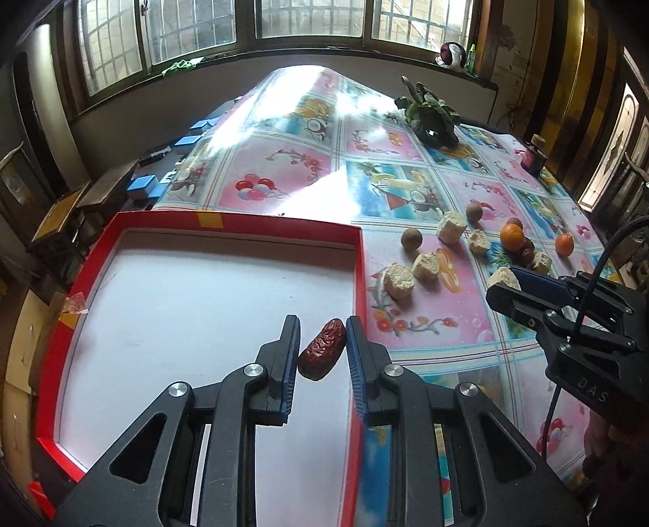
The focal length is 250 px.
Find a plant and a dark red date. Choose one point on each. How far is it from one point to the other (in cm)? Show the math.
Plant: pixel (431, 119), depth ≈ 37.7 cm
Dark red date: pixel (321, 355), depth ≈ 10.2 cm
Offset in the image plane ≈ 37.2 cm
Depth offset = 37.7 - 10.2 = 27.5 cm
Distance = √(offset in the image plane² + depth offset²) = √(37.2² + 27.5²) = 46.3 cm
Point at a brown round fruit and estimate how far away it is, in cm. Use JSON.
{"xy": [411, 238], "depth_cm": 22.5}
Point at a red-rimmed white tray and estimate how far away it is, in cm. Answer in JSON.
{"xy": [185, 293], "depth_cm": 18.8}
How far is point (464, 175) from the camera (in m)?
0.34
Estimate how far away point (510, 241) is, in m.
0.23
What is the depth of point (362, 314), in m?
0.17
